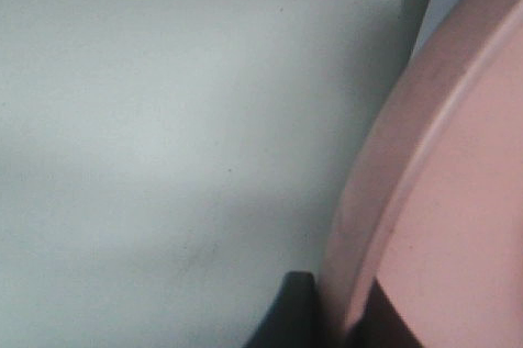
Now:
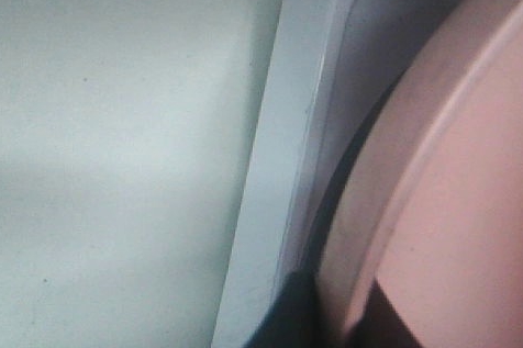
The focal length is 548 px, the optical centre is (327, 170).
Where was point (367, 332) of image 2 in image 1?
on the gripper
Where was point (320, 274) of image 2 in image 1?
on the gripper
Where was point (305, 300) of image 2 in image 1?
on the gripper
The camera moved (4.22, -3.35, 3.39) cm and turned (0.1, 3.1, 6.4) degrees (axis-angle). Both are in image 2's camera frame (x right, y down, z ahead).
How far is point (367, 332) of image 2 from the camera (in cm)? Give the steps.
In image 1: it moves with the camera, so can't triangulate
Depth by eye ~ 9.2 cm
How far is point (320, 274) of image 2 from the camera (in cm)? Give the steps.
In image 1: it moves with the camera, so can't triangulate
Depth by eye ~ 10.6 cm
